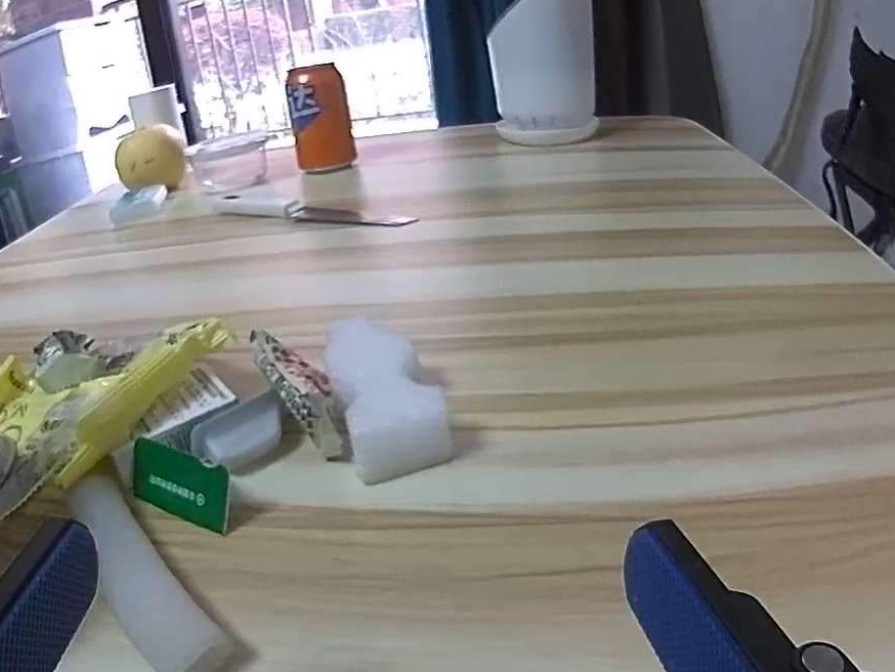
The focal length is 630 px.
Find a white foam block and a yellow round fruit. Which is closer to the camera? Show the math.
White foam block: at (396, 421), depth: about 20.7 cm
Yellow round fruit: at (152, 153), depth: about 65.8 cm
Comparison: 20.7 < 65.8
Closer to the camera: white foam block
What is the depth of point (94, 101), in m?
2.072
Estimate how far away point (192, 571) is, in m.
0.184
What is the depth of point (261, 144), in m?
0.624
